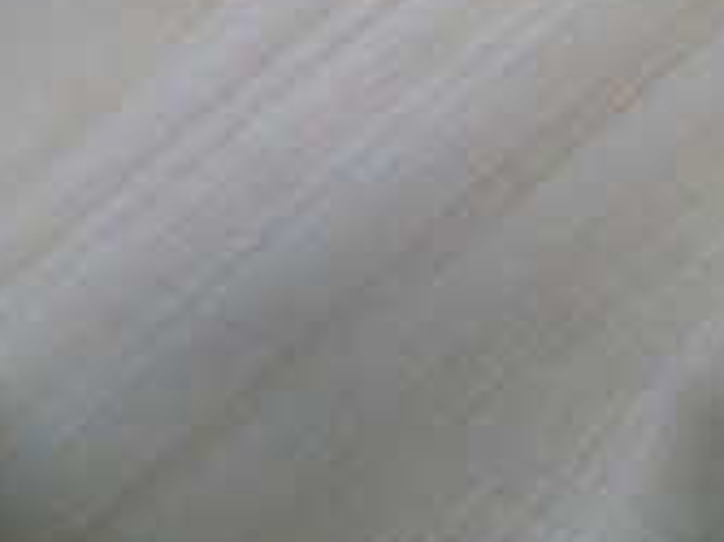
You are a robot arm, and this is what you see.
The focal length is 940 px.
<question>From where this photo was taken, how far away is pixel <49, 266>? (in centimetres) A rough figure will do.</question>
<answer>11</answer>
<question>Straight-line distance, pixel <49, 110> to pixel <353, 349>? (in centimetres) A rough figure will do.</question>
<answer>5</answer>
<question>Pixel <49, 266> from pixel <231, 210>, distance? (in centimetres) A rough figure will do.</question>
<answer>2</answer>
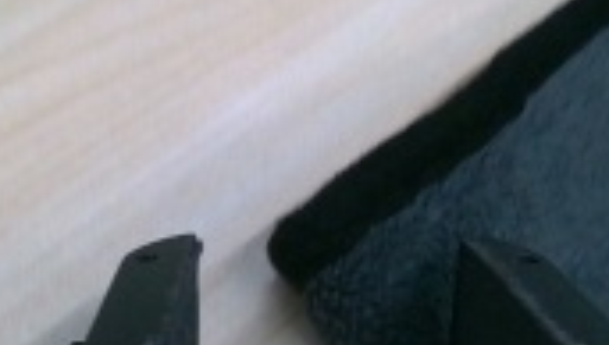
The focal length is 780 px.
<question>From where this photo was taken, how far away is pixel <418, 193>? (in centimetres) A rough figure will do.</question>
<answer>12</answer>
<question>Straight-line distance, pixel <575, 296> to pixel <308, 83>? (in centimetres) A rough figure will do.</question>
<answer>8</answer>
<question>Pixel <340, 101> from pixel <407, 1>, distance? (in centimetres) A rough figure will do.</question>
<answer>3</answer>
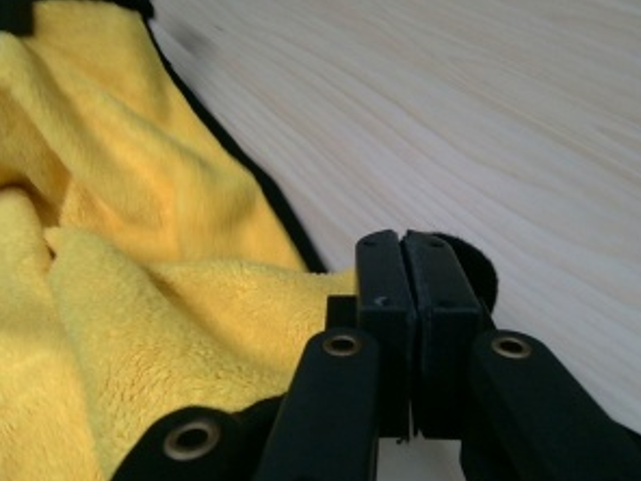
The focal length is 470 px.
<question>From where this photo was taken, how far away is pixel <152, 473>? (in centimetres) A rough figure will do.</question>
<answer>5</answer>
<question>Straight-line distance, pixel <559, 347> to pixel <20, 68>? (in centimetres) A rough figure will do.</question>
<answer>29</answer>
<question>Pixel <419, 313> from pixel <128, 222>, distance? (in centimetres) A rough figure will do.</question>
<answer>20</answer>
